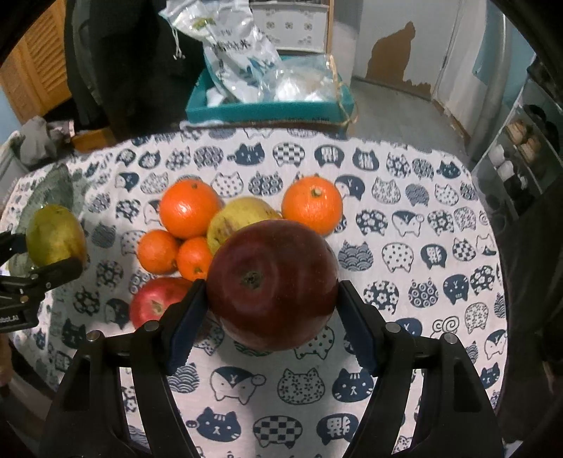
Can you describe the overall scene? A black gripper holds a dark red round fruit over a table covered with a patterned white cloth, with orange, red and yellowish fruits grouped behind it. Another black gripper at the left is by a yellowish fruit. A teal tray with clear plastic packaging sits at the far end of the table.
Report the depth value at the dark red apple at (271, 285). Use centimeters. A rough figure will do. about 9 cm
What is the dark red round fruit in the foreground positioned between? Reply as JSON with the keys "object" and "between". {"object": "dark red round fruit", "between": "two black gripper fingers"}
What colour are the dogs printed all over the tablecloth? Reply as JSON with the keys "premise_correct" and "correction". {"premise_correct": false, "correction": "The tablecloth is printed with cat shapes, not dogs."}
